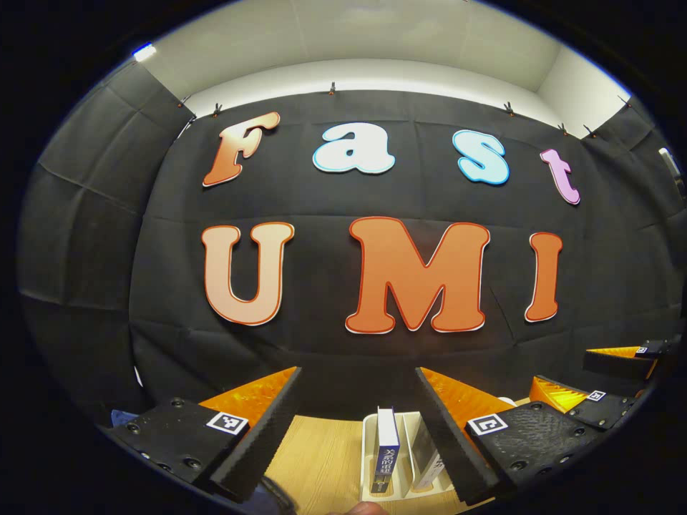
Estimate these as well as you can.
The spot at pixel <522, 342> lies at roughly forty-eight centimetres from the camera.
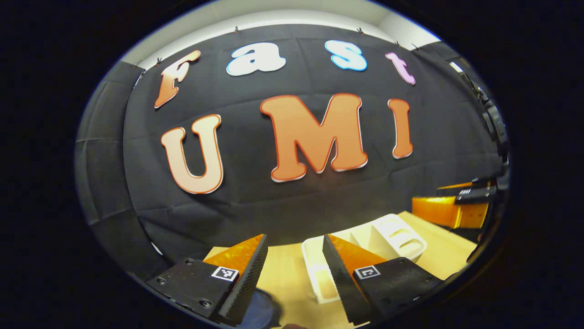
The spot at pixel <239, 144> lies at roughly forty-seven centimetres from the camera.
